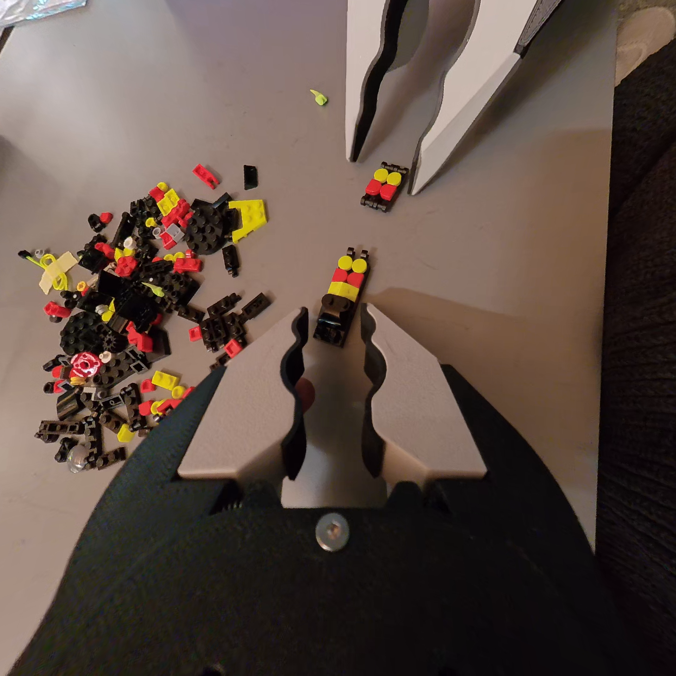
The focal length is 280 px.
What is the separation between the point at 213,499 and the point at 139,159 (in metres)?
0.278

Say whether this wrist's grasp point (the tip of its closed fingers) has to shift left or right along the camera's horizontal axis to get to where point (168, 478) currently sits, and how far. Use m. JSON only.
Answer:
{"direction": "left", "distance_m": 0.037}

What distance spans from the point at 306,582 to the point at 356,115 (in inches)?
7.33

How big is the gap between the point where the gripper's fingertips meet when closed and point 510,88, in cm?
16.5

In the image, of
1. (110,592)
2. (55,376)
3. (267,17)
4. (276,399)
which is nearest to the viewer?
(110,592)

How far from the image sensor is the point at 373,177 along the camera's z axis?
173 millimetres

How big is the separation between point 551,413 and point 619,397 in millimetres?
24

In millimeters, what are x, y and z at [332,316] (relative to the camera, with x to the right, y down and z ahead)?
(-3, -11, 147)

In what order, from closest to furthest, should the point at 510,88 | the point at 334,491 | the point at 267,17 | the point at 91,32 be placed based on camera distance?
the point at 334,491 → the point at 510,88 → the point at 267,17 → the point at 91,32

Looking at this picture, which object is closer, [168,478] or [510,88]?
[168,478]

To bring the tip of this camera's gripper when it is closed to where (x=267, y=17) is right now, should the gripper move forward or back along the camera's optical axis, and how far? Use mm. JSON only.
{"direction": "forward", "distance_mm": 77}

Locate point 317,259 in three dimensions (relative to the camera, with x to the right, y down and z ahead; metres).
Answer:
(-0.013, -0.047, 0.169)

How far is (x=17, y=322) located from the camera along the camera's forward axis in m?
0.217

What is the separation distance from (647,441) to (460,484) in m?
0.086

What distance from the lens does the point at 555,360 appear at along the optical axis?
129 mm

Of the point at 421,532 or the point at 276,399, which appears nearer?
the point at 421,532

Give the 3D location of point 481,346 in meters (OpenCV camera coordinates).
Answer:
(0.069, 0.004, 0.138)

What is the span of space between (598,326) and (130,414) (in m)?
0.249

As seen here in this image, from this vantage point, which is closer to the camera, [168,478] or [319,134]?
[168,478]

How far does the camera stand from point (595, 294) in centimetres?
13.1

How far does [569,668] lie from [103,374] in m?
0.232

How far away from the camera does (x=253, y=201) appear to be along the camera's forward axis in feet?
0.608

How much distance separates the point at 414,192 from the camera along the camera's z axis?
0.520ft

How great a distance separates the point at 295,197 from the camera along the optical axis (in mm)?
184

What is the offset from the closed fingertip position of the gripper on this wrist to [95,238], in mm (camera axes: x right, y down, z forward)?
(-180, -59, 58)

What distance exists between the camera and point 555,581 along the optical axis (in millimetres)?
47

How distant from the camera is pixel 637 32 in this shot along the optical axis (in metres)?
0.156
